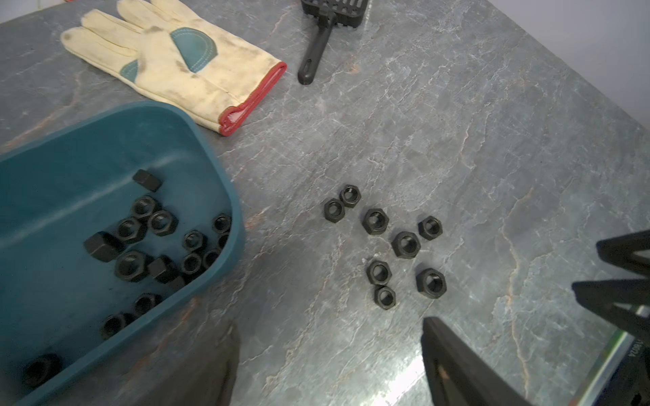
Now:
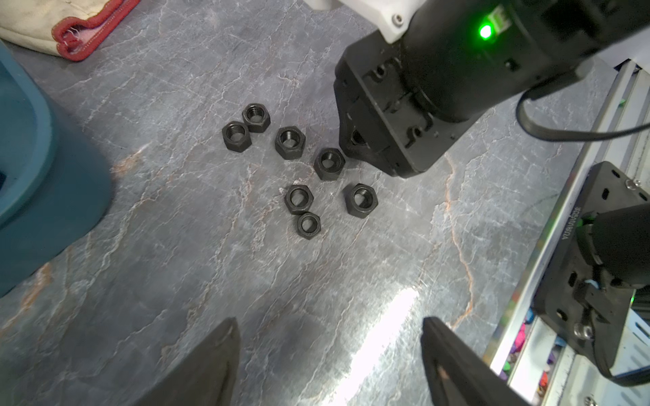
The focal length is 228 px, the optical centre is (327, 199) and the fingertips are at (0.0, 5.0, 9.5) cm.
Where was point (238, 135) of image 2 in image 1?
[333, 208]
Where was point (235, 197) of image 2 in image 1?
[328, 260]
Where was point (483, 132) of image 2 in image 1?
[550, 231]
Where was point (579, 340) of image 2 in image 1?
out of view
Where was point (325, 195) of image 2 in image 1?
[399, 271]
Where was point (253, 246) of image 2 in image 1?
[338, 305]
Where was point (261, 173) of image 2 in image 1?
[349, 243]
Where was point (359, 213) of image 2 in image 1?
[428, 295]
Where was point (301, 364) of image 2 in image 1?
out of view
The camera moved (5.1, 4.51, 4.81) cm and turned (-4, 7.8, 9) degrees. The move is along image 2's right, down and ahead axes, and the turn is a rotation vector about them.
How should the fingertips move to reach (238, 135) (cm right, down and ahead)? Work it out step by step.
Match in image 1: (333, 208)
Lens distortion: small
Without the rotation = (333, 208) rotated by (4, -7.8, -9) degrees = (302, 194)
Parallax in x = 302 - 238 = 64 px
Pixels from centre = 302 - 327 = -25 px
Depth = (focal length × move right - pixels from centre × move ahead) / parallax = (228 × 5.1 - (-25) × 4.81) / 64 = (1162.8 - (-120.25)) / 64 = 1283.05 / 64 = 20.0 cm
Right of the camera ≈ -7.8 cm
Down from the camera ≈ -5.3 cm
Offset = (right, down, depth) - fingertips = (-7.8, -5.3, 20.0) - (0.0, 5.0, 9.5) = (-7.8, -10.3, 10.5) cm
If I closed now, would that point be between the fingertips? no
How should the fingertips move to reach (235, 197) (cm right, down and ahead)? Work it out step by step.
Match in image 1: (328, 260)
Lens distortion: small
Without the rotation = (328, 260) rotated by (4, -7.8, -9) degrees = (305, 245)
Parallax in x = 305 - 235 = 70 px
Pixels from centre = 305 - 327 = -22 px
Depth = (focal length × move right - pixels from centre × move ahead) / parallax = (228 × 5.1 - (-22) × 4.81) / 70 = (1162.8 - (-105.82)) / 70 = 1268.62 / 70 = 18.1 cm
Right of the camera = (x - centre x) × depth / focal length = (235 - 327) × 18.1 / 228 = -7.3 cm
Down from the camera = (y - centre y) × depth / focal length = (197 - 199) × 18.1 / 228 = -0.2 cm
Offset = (right, down, depth) - fingertips = (-7.3, -0.2, 18.1) - (0.0, 5.0, 9.5) = (-7.3, -5.2, 8.6) cm
If I closed now, would that point be between the fingertips? no
